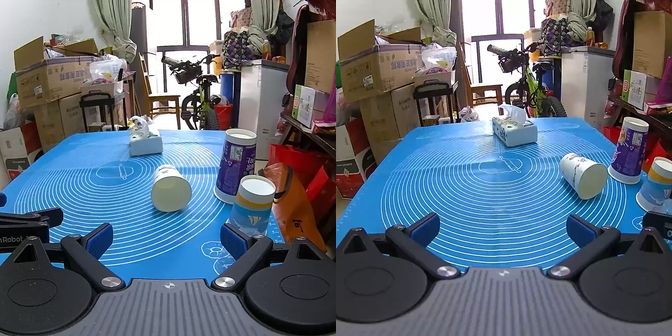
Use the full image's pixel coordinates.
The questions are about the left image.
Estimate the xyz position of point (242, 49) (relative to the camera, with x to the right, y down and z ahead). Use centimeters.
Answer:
(75.9, -124.9, 163.1)

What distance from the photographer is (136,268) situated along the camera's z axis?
22.5 cm

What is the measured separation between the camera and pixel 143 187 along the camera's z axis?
0.397m

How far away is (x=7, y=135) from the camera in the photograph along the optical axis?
3.031 ft

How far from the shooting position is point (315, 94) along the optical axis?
2.249ft

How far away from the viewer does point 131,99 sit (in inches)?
76.34

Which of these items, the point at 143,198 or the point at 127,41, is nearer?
the point at 143,198

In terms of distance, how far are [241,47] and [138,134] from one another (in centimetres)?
180.4

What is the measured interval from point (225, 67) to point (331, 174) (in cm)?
155.1

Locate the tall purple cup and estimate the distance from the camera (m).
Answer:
(237, 165), 0.307 m

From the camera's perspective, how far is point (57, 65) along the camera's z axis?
0.769m

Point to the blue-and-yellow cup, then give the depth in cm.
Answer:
(253,205), 22.7 cm

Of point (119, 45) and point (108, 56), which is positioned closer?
point (108, 56)

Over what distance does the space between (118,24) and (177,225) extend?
201.7 cm

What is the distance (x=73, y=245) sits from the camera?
76 millimetres

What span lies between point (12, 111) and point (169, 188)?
1266 mm

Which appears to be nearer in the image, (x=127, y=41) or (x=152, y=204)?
(x=152, y=204)

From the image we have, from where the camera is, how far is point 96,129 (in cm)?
103.3

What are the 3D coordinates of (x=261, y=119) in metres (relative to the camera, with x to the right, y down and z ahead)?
(0.705, -0.376, 1.321)

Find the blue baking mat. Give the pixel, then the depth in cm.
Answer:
[87, 186], 40.6 cm
